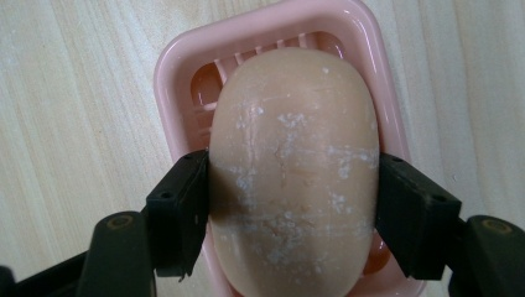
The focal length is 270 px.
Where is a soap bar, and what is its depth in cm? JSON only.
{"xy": [294, 142], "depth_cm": 7.2}
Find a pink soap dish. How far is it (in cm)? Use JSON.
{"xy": [331, 26], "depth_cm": 9.5}
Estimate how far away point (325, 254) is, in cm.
7.5
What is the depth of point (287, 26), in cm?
9.5
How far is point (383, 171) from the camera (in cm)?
8.1
